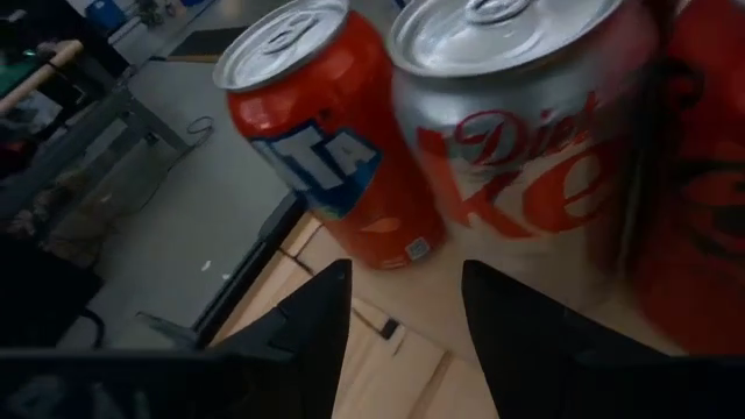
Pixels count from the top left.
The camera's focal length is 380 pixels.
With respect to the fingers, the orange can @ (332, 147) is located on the left.
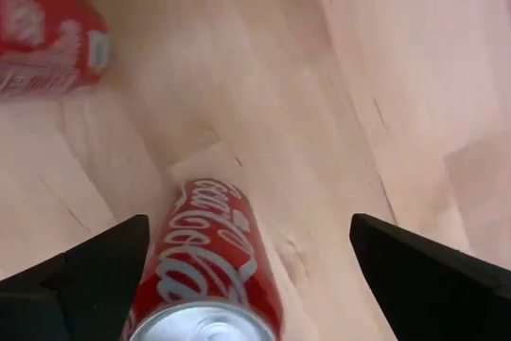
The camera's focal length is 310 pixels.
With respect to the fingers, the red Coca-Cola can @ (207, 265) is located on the left.
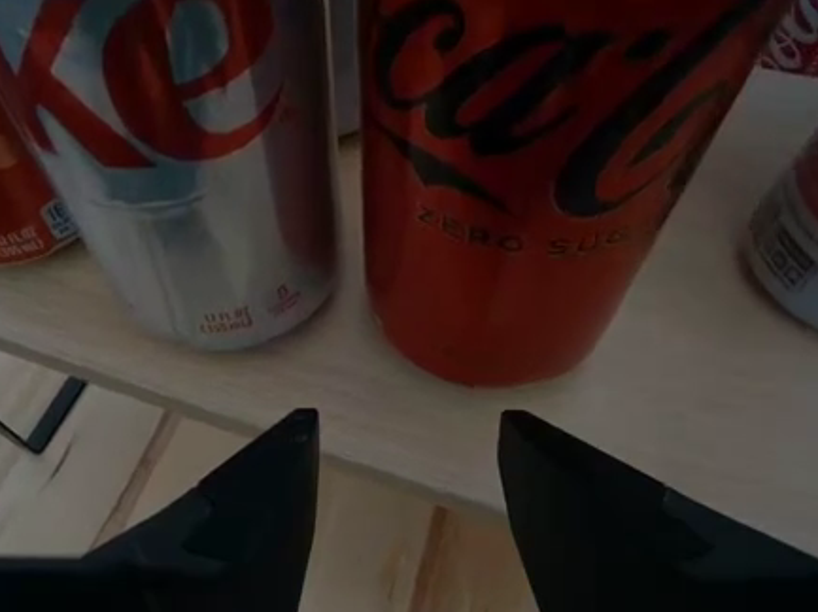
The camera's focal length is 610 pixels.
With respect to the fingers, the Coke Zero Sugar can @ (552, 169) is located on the right.
